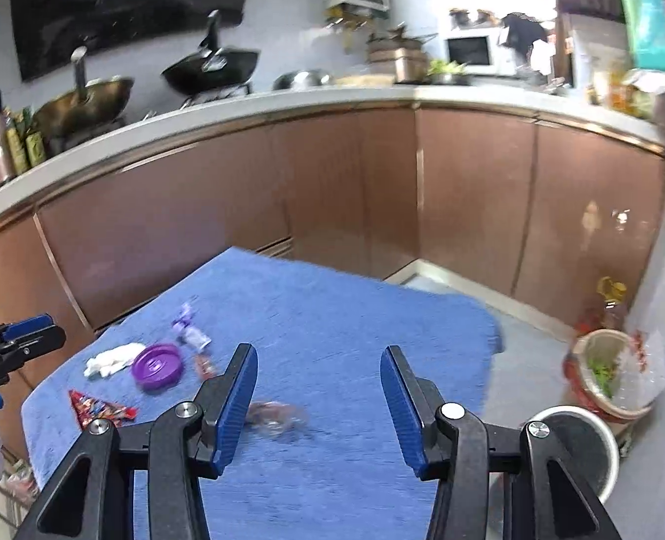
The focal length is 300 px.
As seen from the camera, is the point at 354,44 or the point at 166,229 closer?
the point at 166,229

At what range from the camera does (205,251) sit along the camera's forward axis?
2.211 ft

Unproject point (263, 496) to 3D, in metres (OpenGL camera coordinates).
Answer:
(-0.064, -0.218, -0.229)

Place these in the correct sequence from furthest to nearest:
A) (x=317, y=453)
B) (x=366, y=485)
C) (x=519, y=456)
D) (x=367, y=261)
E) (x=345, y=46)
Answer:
(x=345, y=46) → (x=367, y=261) → (x=317, y=453) → (x=366, y=485) → (x=519, y=456)

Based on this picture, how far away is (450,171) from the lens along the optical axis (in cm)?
99.4

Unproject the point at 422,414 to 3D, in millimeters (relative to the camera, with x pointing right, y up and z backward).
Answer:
(26, -41, -77)

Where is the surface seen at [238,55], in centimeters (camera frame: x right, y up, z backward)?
(-26.2, 61.9, -68.7)

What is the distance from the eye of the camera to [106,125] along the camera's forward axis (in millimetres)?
618

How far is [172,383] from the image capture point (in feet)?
1.179

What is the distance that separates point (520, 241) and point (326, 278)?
2.438 feet

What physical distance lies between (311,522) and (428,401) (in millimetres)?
228

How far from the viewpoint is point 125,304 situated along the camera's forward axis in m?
0.572

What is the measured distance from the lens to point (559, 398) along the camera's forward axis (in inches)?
27.25

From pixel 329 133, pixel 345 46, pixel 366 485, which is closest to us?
pixel 366 485

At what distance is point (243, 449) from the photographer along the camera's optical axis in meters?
0.277

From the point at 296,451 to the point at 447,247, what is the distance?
3.442 feet

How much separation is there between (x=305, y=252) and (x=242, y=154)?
13.53 inches

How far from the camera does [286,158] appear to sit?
731 millimetres

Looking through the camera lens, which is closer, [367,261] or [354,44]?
[367,261]

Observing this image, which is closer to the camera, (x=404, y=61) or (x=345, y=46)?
(x=404, y=61)

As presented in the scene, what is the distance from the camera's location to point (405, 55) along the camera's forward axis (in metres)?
1.130

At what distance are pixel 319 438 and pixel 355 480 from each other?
0.208ft

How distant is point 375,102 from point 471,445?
3.226ft
